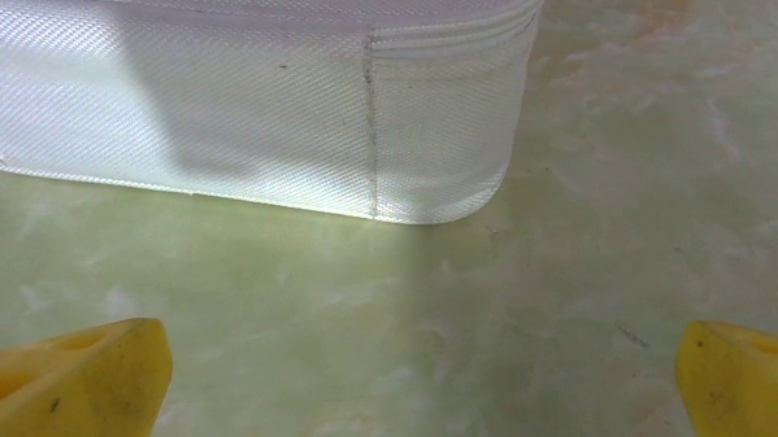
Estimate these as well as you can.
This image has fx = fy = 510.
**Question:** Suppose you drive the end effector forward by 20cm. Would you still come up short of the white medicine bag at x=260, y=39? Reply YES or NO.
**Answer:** NO.

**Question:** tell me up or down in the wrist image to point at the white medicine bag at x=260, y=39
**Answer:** Up.

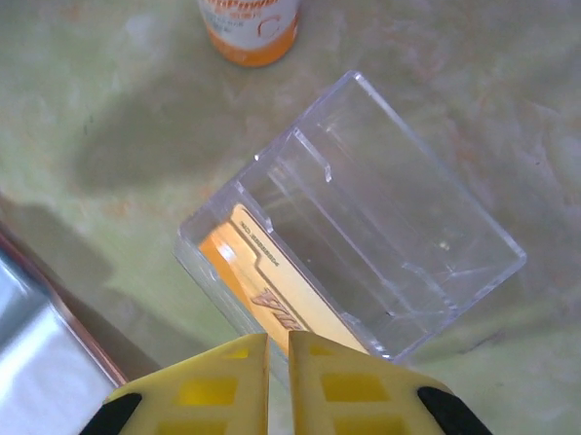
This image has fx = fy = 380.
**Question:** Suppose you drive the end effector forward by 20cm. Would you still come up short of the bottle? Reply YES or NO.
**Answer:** NO.

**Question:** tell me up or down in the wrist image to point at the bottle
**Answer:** Up.

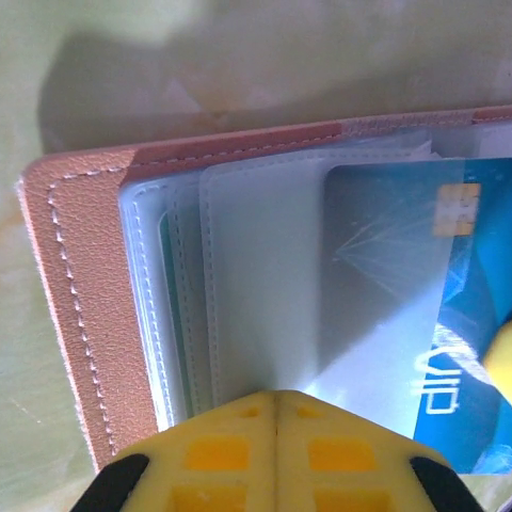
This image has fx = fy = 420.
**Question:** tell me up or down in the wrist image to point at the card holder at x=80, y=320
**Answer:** Up.

